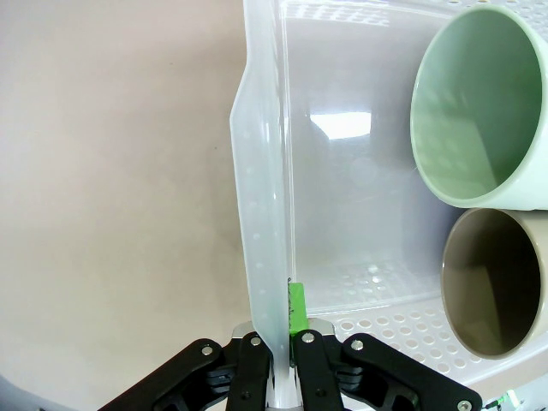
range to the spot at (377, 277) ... 20.1 cm
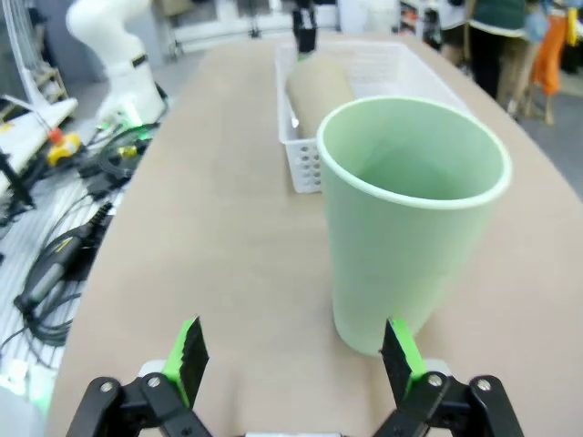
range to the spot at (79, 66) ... 333.0 cm
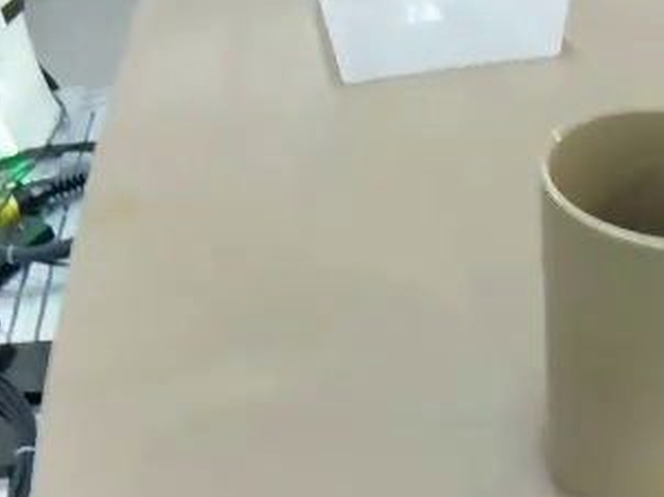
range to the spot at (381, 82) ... 65.2 cm
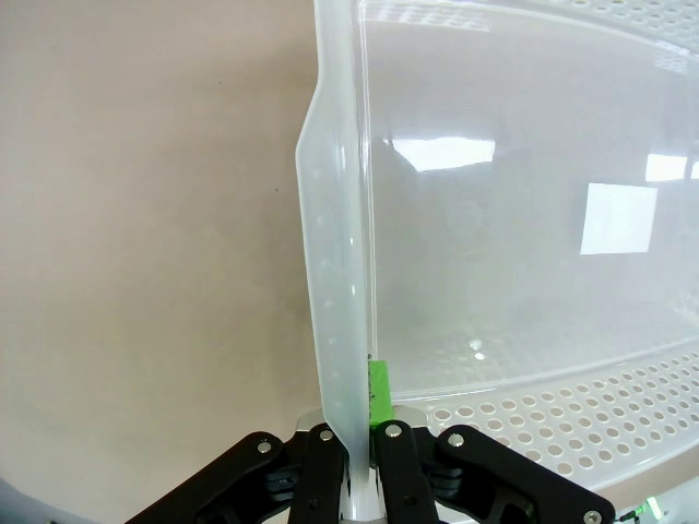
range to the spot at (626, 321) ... 20.0 cm
